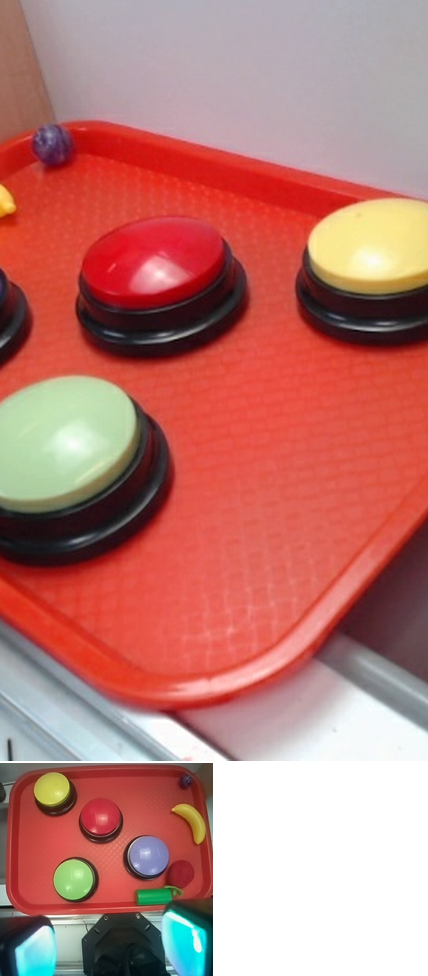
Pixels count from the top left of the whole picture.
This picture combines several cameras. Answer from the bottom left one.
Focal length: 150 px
> What distance separates the surface at (61,877) from the camera (inches)? Round it. Leave out the unit.
11
> How far into the scene is the surface at (23,815), counting from the camera (inches)? Round it. Leave out the unit.
14
> Between the red button located at (101,817) and the yellow button located at (52,789), how far is it (inches)? Round it. Leave out the unit.
5
> Guess how far the red button located at (101,817) is from the lens. In inches, please. Round it. Leave out the unit.
12
> What's the distance to the green button located at (74,879) from the camera position (inches)? Round it. Leave out the unit.
11
